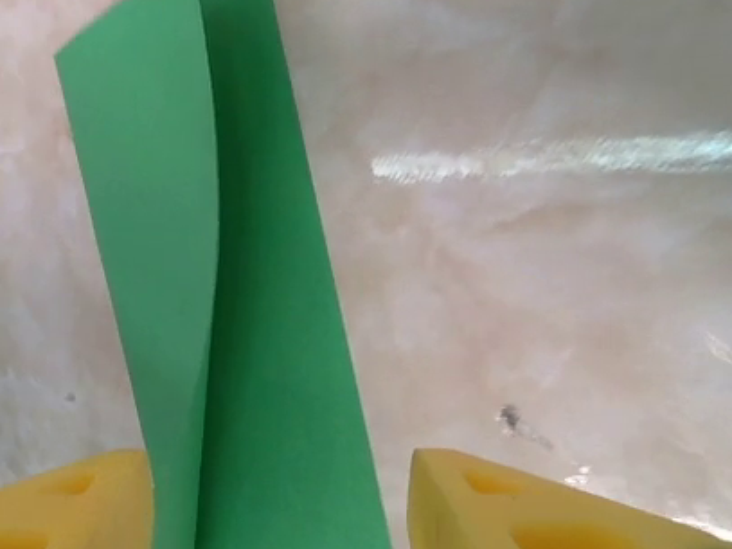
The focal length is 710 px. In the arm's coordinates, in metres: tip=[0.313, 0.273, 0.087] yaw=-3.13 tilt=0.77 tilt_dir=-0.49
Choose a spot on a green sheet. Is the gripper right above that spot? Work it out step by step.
Green sheet: at (286, 544)
Where the gripper would land: (515, 346)
Gap right in the image ≈ -0.066 m
Gap up in the image ≈ -0.072 m
Image right, in the arm's axes = (cos(yaw), sin(yaw)) = (cos(-3.13), sin(-3.13)) = (-1.000, -0.012)
Image up, in the arm's axes = (-sin(yaw), cos(yaw)) = (0.012, -1.000)
Move = gap right × image right + gap up × image up = -0.066 × (-1.000, -0.012) + (-0.072) × (0.012, -1.000) = (0.065, 0.073) m
New position = tip + move = (0.313, 0.273) + (0.065, 0.073) = (0.378, 0.346) m
Distance to move = √(0.065² + 0.073²) = 0.098 m
Lined up (within 0.02 m)? 0.098 ≥ 0.02, so no
